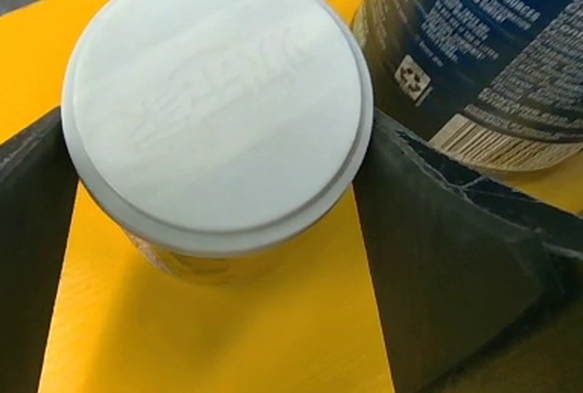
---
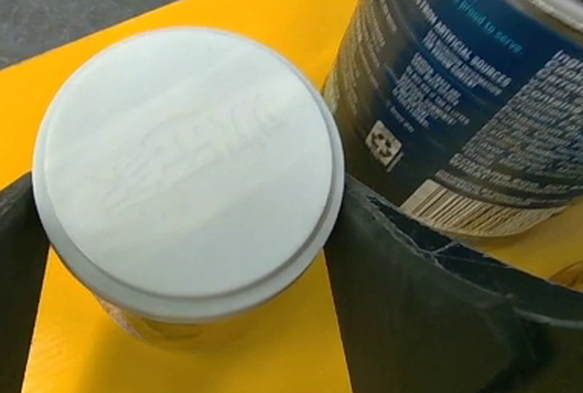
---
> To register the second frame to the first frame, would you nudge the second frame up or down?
Up.
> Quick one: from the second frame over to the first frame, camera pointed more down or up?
Down.
